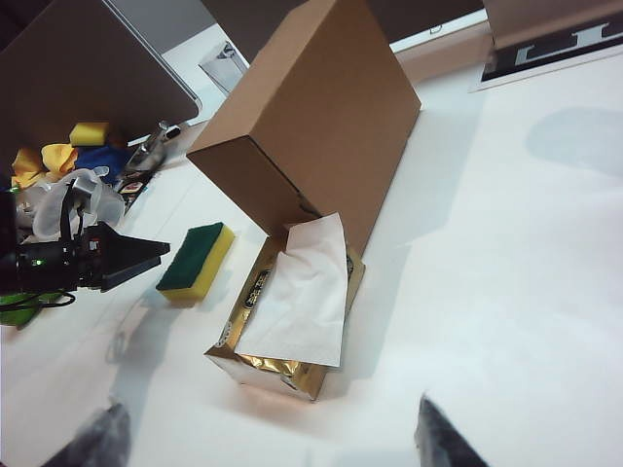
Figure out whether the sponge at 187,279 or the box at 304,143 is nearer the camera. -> box
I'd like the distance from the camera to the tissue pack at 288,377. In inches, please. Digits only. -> 13.2
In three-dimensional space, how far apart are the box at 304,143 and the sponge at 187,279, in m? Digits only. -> 0.263
